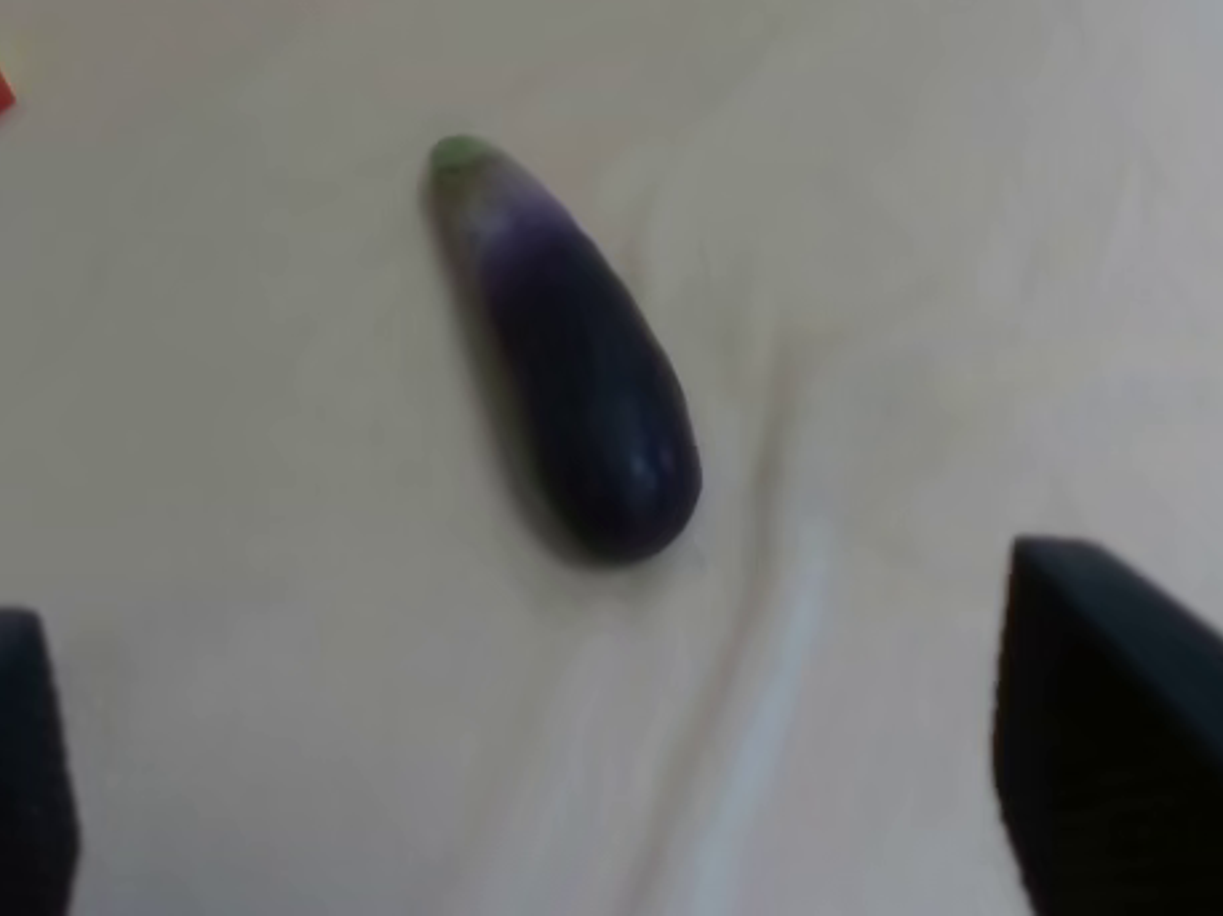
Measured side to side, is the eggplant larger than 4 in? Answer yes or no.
no
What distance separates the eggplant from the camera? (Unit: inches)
about 16.3 in
